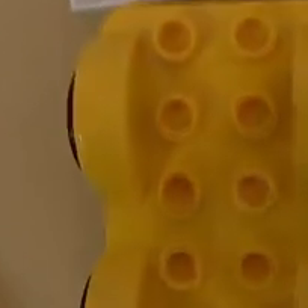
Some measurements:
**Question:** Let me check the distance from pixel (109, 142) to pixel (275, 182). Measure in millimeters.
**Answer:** 36 millimeters

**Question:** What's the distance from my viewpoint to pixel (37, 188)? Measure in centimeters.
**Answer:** 16 centimeters

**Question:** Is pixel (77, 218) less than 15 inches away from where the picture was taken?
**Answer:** yes

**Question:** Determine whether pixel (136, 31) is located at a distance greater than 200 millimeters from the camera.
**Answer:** no

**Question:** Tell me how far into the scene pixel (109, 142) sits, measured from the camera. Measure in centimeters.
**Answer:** 12 centimeters

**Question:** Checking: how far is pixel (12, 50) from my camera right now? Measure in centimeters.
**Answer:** 16 centimeters

